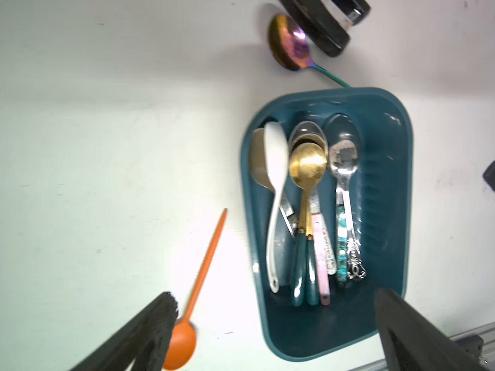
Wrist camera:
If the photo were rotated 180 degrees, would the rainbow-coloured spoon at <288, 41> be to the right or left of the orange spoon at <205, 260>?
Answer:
left
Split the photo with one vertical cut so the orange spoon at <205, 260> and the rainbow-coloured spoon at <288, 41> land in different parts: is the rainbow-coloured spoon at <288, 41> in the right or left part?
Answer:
right
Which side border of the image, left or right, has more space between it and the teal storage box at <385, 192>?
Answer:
left
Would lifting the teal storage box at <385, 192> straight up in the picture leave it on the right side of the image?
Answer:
yes
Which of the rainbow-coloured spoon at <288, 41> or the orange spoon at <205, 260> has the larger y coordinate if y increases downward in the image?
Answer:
the orange spoon
